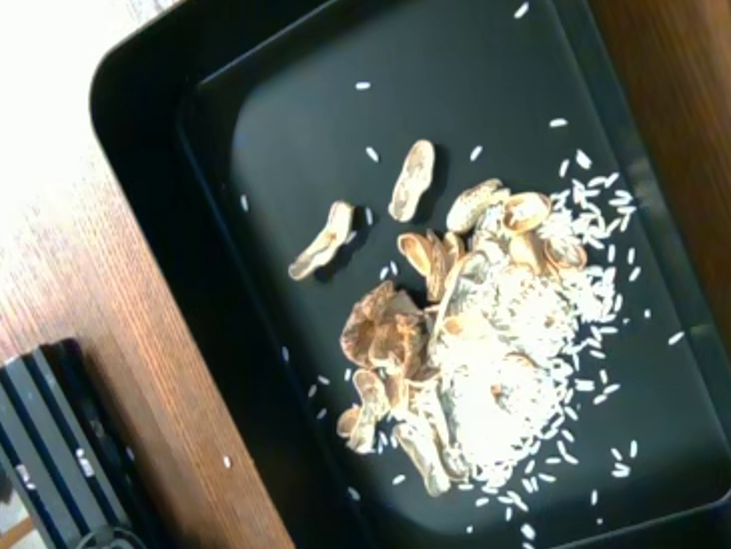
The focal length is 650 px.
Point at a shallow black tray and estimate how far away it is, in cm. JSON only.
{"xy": [231, 115], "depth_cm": 27.8}
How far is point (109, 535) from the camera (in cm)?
31.7
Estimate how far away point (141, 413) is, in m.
0.33
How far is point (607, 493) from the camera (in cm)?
27.6
